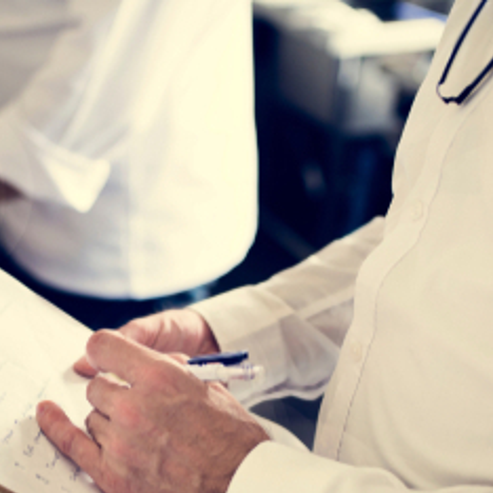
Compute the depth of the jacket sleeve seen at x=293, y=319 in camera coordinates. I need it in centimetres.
70.2
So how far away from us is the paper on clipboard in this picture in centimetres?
56.7
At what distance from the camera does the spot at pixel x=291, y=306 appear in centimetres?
70.8
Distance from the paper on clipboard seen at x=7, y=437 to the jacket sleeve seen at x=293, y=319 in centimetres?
23.8
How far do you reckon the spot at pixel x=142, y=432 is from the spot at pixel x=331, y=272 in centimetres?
21.9
